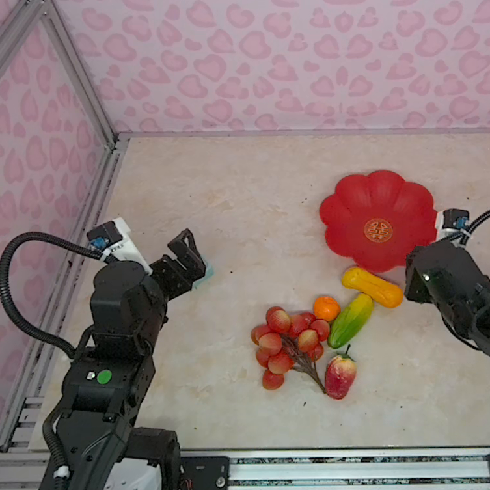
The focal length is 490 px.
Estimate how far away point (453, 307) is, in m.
0.611
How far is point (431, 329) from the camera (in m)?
0.908
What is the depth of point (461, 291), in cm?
59.2
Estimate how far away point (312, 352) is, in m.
0.848
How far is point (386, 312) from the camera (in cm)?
92.1
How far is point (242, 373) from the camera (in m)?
0.859
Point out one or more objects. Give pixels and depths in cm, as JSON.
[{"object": "red fake grape bunch", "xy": [290, 341], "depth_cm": 85.6}, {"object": "small fake orange", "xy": [326, 308], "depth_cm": 89.1}]
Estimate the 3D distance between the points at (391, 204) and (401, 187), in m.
0.045
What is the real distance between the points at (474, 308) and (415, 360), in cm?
33.0
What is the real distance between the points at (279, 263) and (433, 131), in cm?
54.5
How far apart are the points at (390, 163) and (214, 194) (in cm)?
42.6
